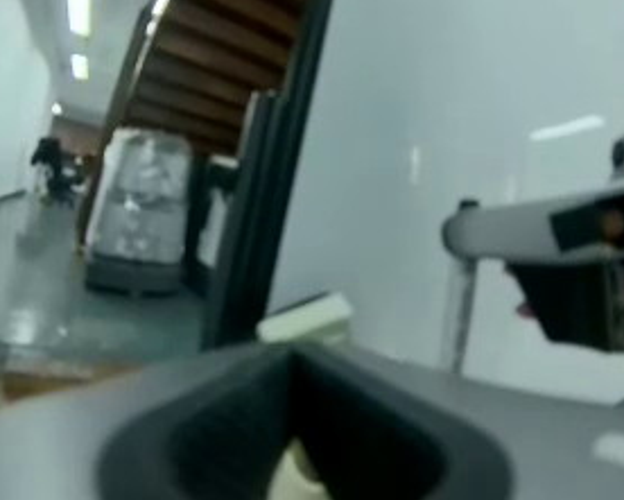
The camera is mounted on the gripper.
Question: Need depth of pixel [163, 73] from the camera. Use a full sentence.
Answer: Along the camera's viewing axis, pixel [163, 73] is 2.32 metres out.

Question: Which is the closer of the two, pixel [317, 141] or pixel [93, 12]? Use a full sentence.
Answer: From the camera's viewpoint, the closer of pixel [317, 141] and pixel [93, 12] is pixel [317, 141].

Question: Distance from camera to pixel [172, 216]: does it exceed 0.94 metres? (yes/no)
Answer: Yes.

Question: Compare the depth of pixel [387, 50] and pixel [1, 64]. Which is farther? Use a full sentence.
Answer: Between pixel [387, 50] and pixel [1, 64], the object deeper in the scene is pixel [1, 64].

